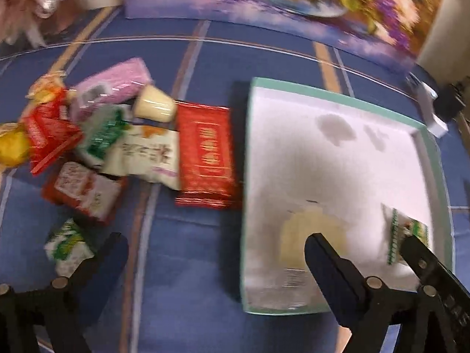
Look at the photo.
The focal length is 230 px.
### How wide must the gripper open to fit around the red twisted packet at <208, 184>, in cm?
5.1 cm

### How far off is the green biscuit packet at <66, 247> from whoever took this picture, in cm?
15.8 cm

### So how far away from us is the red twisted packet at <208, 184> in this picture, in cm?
19.9 cm

